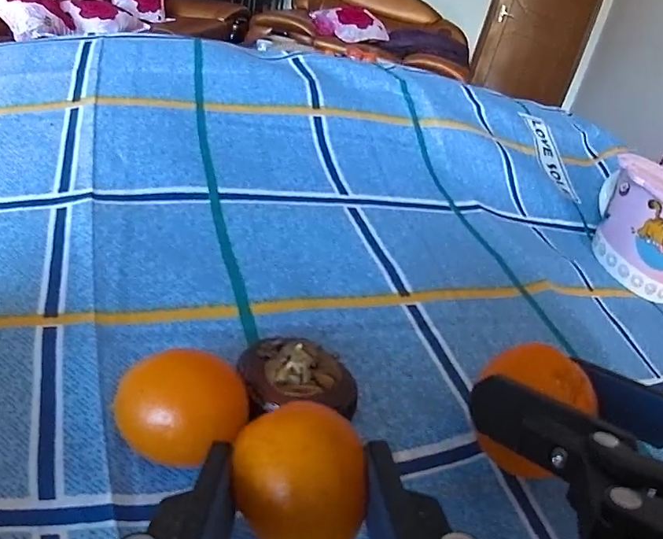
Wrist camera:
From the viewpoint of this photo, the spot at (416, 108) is 0.3 meters away.
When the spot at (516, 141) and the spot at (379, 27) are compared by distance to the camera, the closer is the spot at (516, 141).
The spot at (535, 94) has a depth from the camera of 3.8 meters.
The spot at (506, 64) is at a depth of 3.7 meters.
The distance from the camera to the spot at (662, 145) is 2.6 meters.
